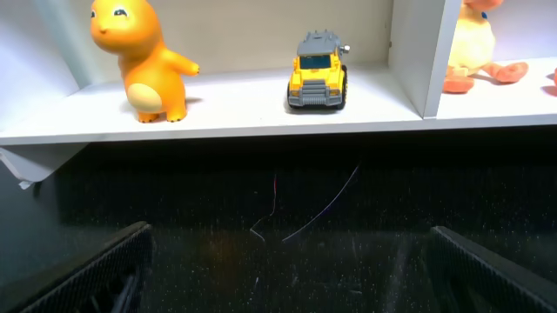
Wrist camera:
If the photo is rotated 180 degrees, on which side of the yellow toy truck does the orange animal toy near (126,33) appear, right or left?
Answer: Right
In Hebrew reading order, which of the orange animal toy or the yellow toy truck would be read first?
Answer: The yellow toy truck
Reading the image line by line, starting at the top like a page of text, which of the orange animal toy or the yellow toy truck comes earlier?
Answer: The orange animal toy
